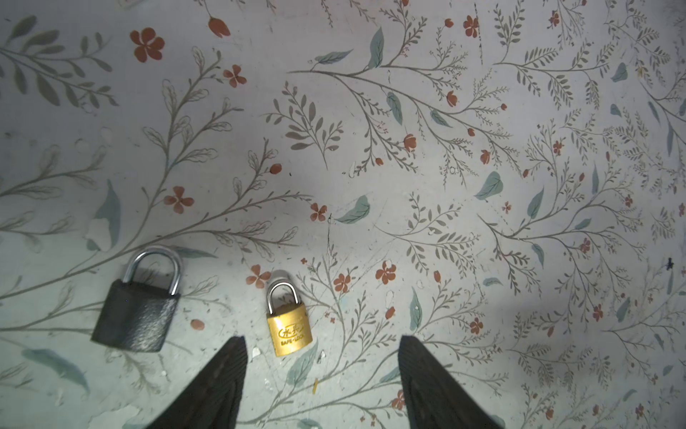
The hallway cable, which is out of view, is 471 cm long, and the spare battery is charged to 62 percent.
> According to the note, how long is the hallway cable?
471 cm
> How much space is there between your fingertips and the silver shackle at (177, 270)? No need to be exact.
9 cm
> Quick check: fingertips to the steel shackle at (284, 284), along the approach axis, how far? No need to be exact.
6 cm
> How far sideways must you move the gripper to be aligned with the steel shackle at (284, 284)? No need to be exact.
left: 2 cm
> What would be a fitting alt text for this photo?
Two padlocks lie on a floral-patterned surface in front of a gripper's dark fingers.
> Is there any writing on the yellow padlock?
Yes, there is.
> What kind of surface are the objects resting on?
They are on a pale surface printed with leafy branches and small reddish flowers.
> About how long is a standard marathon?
A standard marathon is about 42.2 kilometres long.
